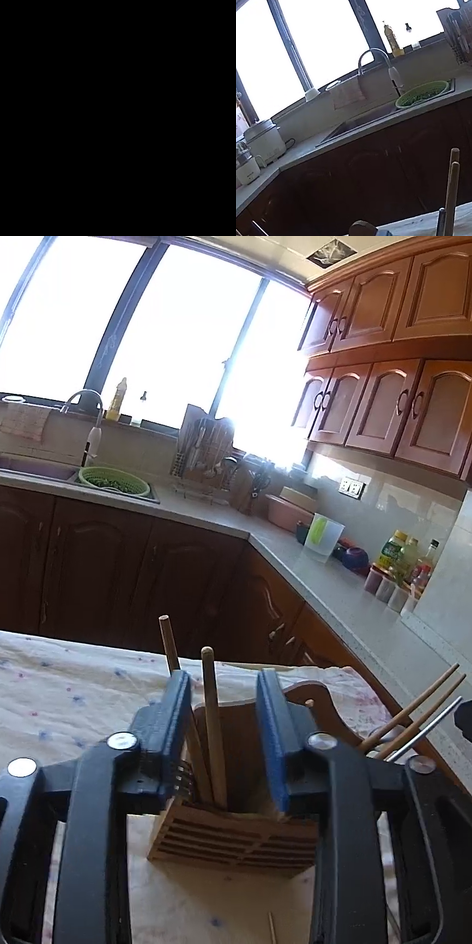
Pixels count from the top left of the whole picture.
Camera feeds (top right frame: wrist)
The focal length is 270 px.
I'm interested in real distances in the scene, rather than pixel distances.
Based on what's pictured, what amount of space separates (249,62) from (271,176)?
129.9cm

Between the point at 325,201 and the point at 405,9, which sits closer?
the point at 325,201

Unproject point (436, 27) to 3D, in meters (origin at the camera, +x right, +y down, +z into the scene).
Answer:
(0.518, -0.637, 1.703)

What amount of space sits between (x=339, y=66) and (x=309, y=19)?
0.47 m

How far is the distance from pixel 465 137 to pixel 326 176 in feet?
2.51

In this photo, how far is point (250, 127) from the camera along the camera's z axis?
1896 millimetres

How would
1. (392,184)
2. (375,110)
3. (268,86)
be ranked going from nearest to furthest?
(392,184)
(375,110)
(268,86)

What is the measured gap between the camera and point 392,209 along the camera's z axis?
1.38 metres

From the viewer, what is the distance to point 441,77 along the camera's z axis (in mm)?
1594

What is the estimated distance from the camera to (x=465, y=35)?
1317 millimetres

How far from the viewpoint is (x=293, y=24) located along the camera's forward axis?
82.85 inches

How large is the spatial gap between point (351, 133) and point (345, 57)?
874mm

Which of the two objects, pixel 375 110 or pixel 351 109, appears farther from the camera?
pixel 351 109

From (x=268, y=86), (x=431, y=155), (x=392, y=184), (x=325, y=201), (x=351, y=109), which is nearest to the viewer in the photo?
(x=431, y=155)

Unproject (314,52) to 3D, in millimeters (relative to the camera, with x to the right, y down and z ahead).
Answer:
(-335, -527, 2107)

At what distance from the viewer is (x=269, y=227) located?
1.31 m

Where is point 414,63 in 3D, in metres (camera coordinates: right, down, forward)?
(0.367, -0.351, 1.643)

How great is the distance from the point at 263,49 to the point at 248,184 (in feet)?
3.98

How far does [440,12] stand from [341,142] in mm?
923

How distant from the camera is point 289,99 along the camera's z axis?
2.28 metres

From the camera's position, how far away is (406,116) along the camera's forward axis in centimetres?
120.5

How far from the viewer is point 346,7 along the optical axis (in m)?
1.92
